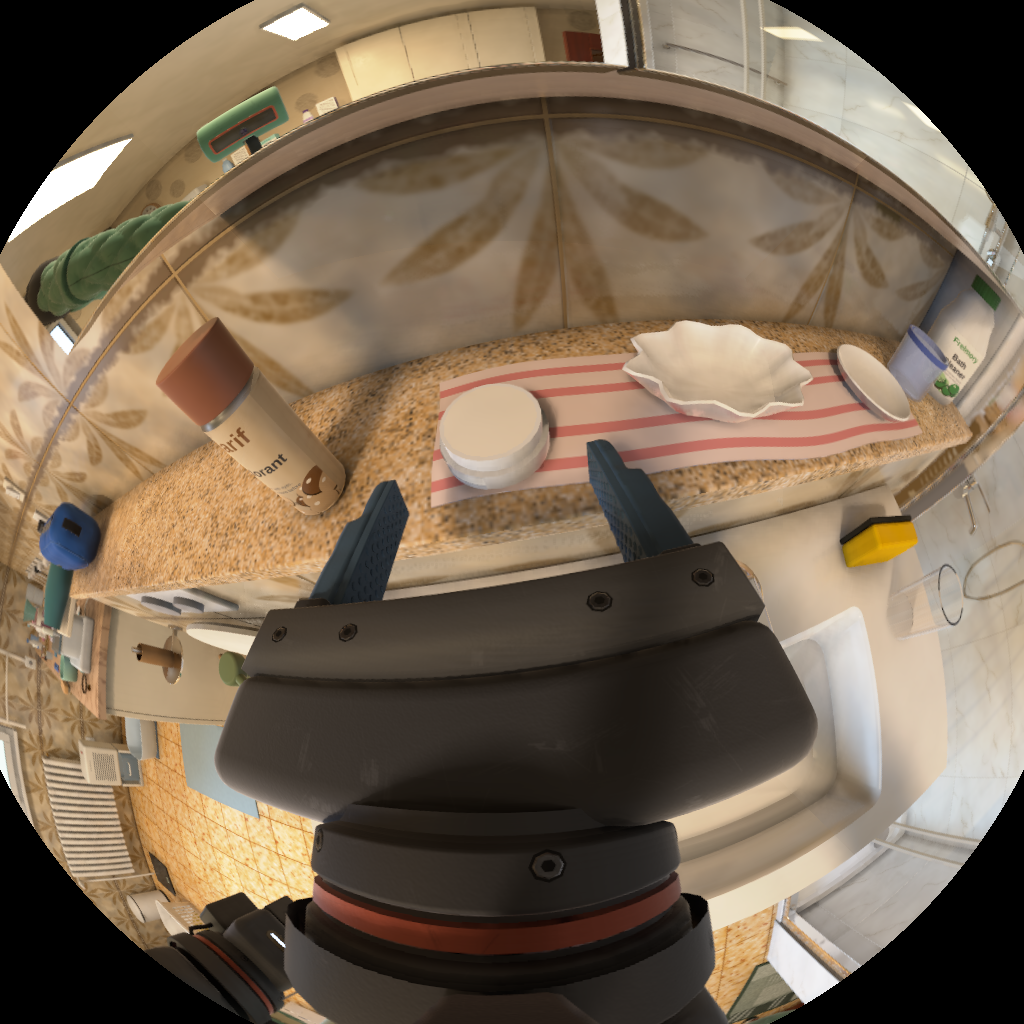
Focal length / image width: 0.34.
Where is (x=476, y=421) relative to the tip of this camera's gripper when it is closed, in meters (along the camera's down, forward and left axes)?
(-0.038, 0.044, 0.012)

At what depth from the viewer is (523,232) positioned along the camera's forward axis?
19.2cm

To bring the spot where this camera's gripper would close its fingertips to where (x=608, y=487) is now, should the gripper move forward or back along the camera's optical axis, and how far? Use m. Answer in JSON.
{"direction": "back", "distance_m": 0.037}

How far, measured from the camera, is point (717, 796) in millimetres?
29

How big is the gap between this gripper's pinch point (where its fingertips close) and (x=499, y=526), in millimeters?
51

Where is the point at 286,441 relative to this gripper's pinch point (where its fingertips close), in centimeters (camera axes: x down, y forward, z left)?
(-2.6, 1.5, 12.1)

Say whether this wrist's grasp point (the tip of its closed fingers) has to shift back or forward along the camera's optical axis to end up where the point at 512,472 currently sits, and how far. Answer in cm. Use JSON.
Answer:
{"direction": "forward", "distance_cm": 3.9}

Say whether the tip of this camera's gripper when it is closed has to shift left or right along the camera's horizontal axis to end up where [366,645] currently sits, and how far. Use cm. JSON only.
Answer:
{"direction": "left", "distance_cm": 2.0}

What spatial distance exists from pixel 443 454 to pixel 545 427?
63 mm

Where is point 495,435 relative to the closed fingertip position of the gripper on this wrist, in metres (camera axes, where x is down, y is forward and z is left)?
(-0.028, 0.037, 0.001)

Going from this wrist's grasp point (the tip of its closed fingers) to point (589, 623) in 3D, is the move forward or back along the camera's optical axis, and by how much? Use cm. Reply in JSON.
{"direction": "back", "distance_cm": 9.6}

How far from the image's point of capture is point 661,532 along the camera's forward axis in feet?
0.287

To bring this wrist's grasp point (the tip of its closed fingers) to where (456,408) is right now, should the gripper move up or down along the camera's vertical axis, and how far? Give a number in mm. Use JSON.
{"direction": "up", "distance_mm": 49}

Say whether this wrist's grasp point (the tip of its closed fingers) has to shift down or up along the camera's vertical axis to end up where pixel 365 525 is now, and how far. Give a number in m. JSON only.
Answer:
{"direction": "down", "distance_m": 0.020}

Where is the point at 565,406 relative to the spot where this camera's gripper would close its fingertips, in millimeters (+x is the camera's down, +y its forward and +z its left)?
(-58, 78, -46)

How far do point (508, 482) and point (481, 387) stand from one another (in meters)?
0.066

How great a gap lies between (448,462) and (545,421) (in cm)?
6.3

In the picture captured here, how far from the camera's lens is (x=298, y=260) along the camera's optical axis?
0.173 m

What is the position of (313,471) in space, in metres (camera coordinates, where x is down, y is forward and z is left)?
(-0.026, 0.194, 0.126)

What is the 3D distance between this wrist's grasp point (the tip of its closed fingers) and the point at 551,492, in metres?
0.060
